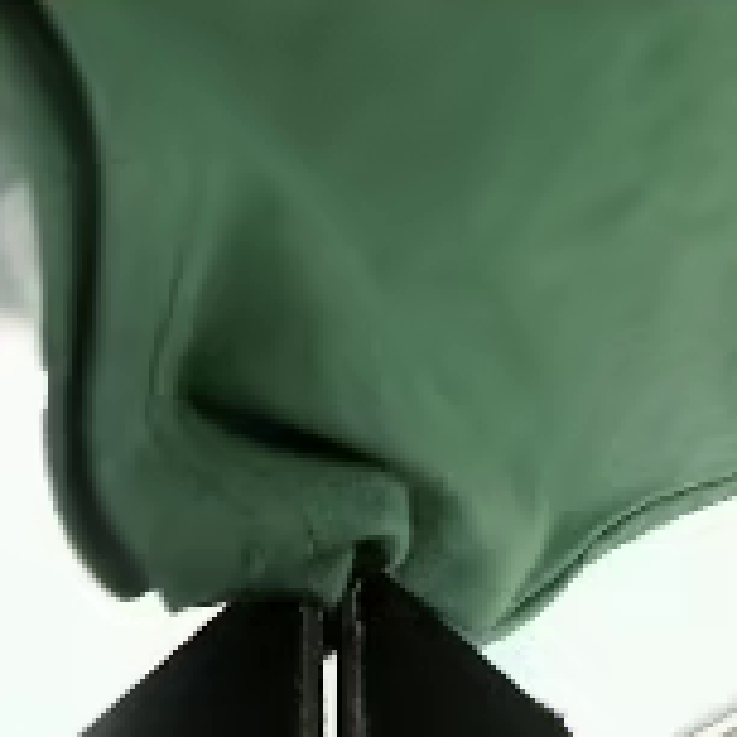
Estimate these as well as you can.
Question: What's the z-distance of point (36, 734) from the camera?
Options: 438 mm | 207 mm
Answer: 207 mm

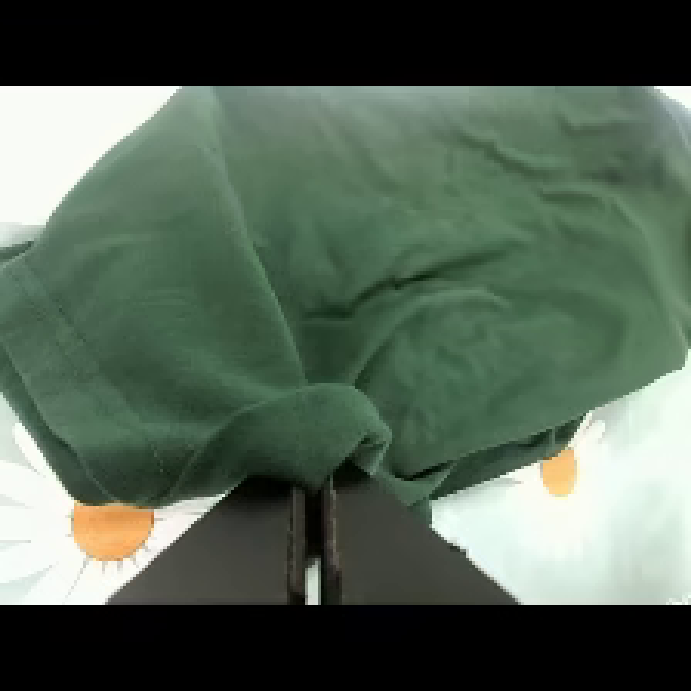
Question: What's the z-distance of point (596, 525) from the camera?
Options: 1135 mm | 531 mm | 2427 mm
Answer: 531 mm

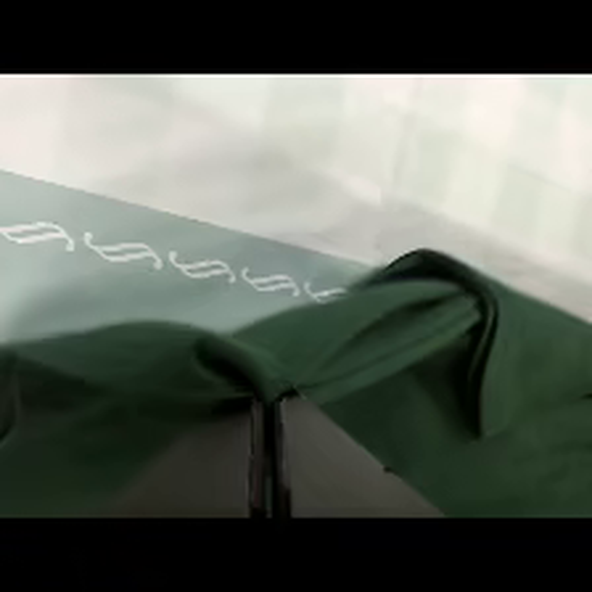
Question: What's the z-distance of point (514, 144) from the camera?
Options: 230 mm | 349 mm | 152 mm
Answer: 349 mm

